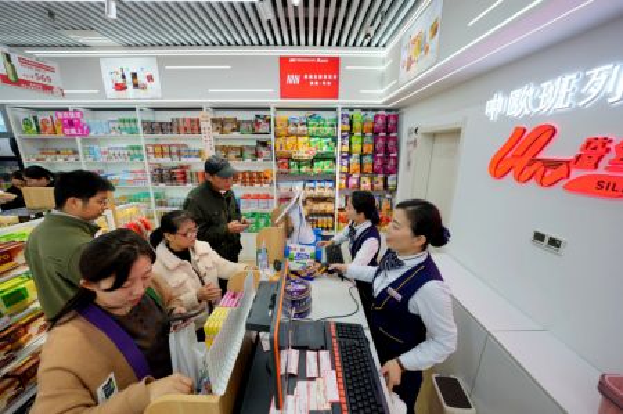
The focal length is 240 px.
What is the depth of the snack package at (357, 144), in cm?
414.3
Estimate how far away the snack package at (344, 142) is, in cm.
416.8
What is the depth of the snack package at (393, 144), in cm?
416.4
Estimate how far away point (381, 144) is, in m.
4.16
